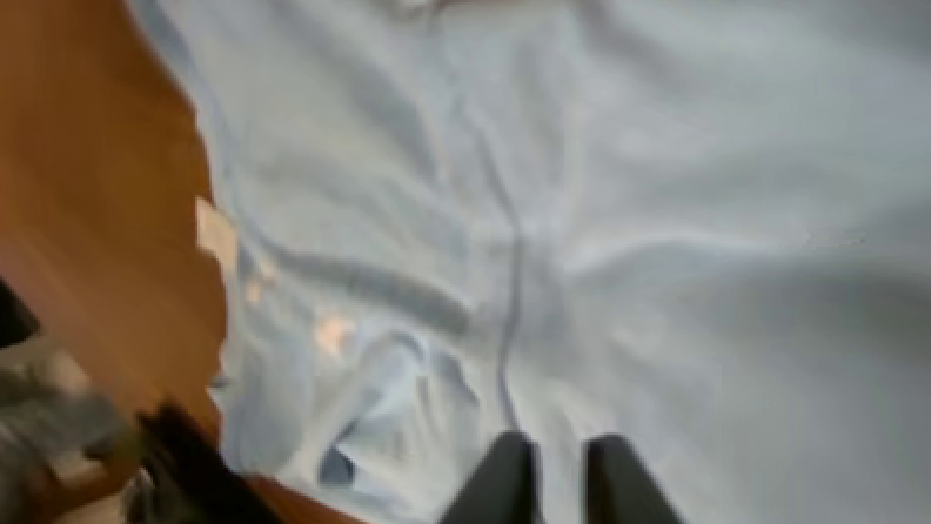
Q: Along the approach axis only, how far from the fingertips to the paper tag at (217, 231)?
A: 25.7 cm ahead.
Q: Relative to the gripper, how far over to the left or right is the paper tag at (217, 231)?
A: Around 16.8 cm to the left.
Q: how much left or right till im lined up with the blue cloth at (833, 212)
A: About 6.3 cm to the right, I think.
Q: Need depth of the blue cloth at (833, 212) from the camera.
A: 17.6 cm, roughly.
